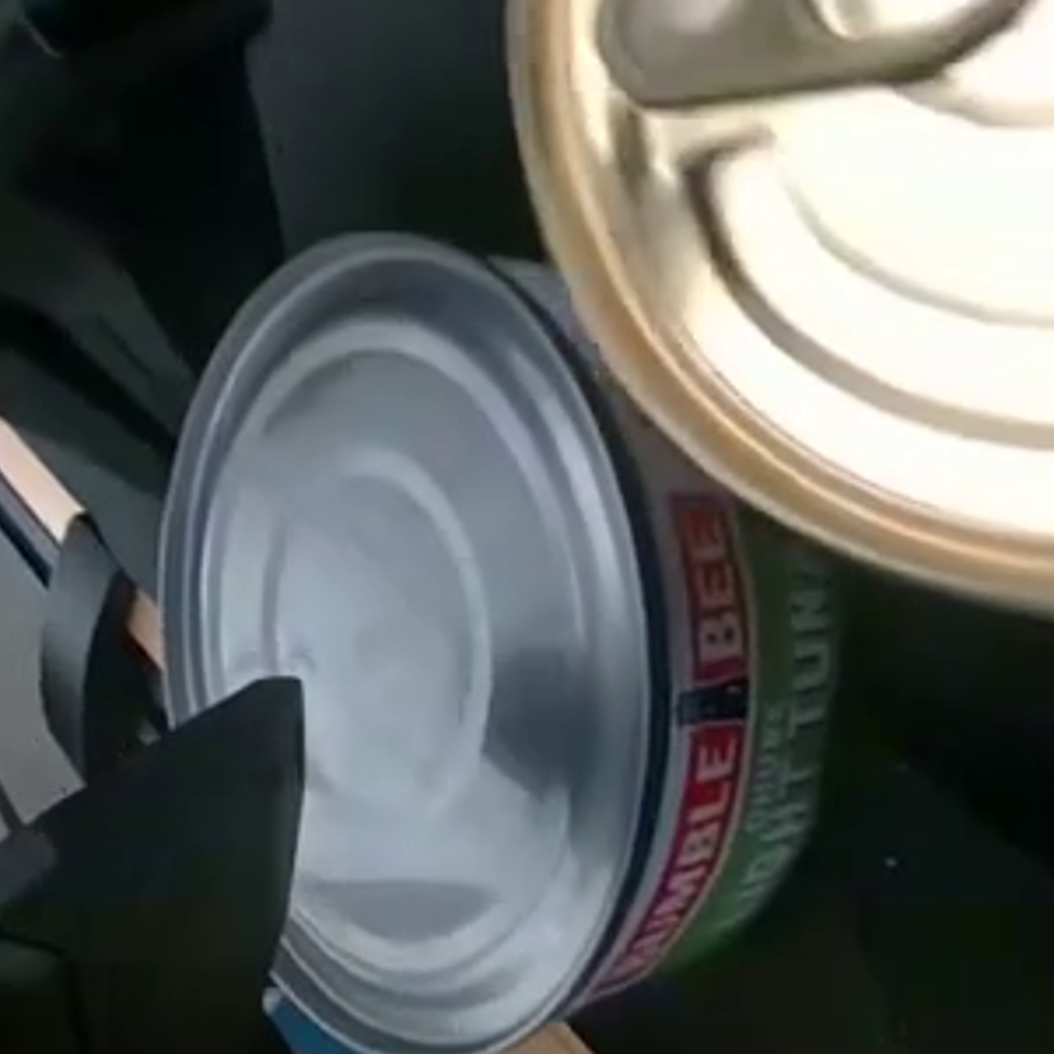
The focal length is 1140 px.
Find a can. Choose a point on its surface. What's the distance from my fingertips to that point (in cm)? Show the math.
Where the fingertips would meet: at (572, 722), depth ~ 10.9 cm
Can: at (453, 548), depth ~ 10.9 cm
Forward = object depth - fingertip depth = 10.9 - 10.9 = 0.0 cm
Right of the fingertips ~ -1.1 cm
Down from the fingertips ~ -1.7 cm
Straight-line distance = sqrt(forward**2 + right**2 + down**2) = sqrt(0.0**2 + (-1.1)**2 + (-1.7)**2) = 2.0 cm
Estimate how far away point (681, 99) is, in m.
0.08
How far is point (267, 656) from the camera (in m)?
0.13
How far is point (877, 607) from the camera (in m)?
0.12
